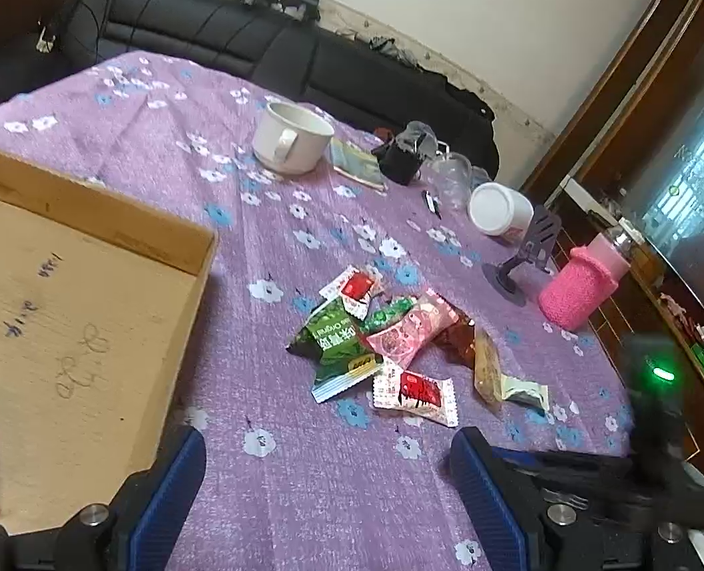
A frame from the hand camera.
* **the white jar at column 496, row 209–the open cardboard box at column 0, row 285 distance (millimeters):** 630
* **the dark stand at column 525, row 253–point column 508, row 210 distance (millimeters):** 124
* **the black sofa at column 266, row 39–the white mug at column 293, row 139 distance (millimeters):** 1139
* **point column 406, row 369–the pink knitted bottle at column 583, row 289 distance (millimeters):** 349
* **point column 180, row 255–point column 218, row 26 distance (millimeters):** 1327
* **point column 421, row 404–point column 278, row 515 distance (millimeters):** 133
